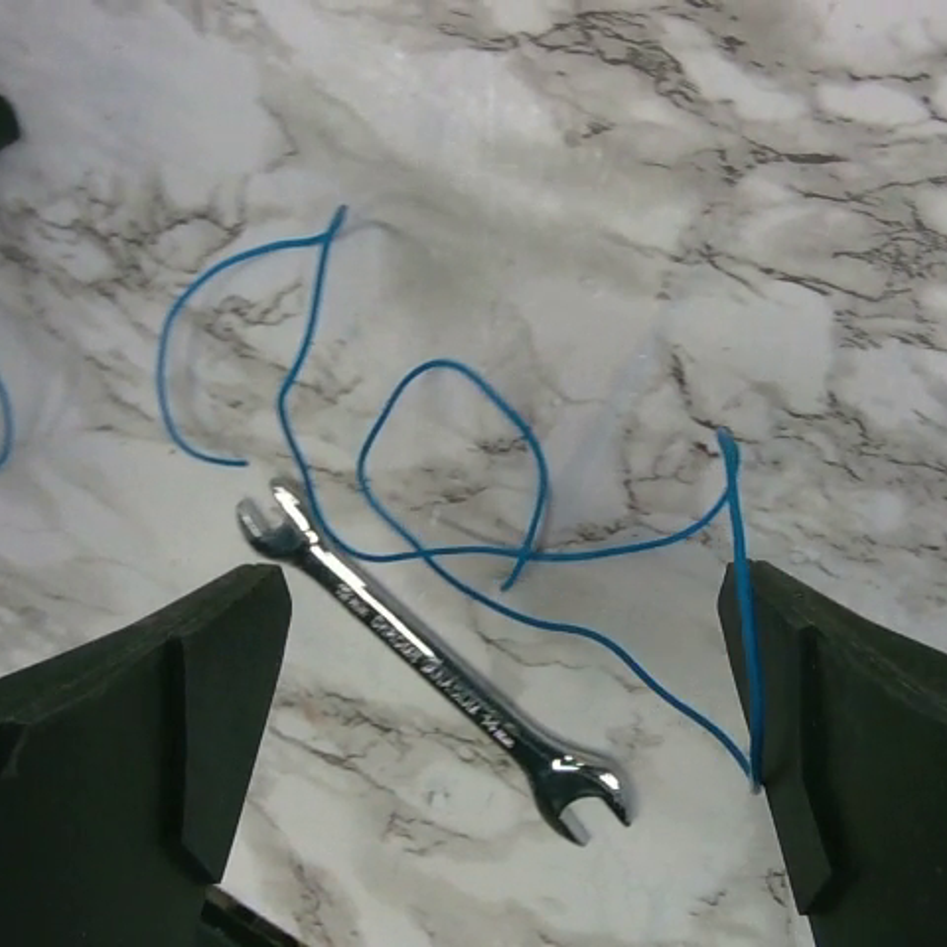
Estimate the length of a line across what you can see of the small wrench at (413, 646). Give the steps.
Actual size ~ 13.6 cm
Edges: (248, 499), (581, 796)
Apparent size = sqrt((581 - 248)**2 + (796 - 499)**2) = 446 px
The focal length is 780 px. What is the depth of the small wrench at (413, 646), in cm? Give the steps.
Distance from the camera = focal length * actual size / apparent size = 780 * 13.6 / 446 = 23.8 cm
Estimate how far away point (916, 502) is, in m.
0.192
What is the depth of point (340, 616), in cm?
24.2
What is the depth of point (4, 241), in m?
0.242
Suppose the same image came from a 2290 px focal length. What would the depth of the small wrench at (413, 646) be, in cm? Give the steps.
Distance from the camera = focal length * actual size / apparent size = 2290 * 13.6 / 446 = 69.8 cm
